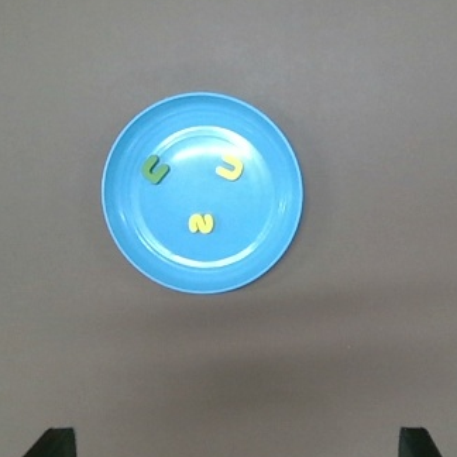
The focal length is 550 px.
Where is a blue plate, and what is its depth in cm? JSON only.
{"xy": [202, 174], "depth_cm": 55.1}
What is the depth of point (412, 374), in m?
0.582
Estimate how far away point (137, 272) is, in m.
0.568
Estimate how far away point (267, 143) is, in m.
0.541
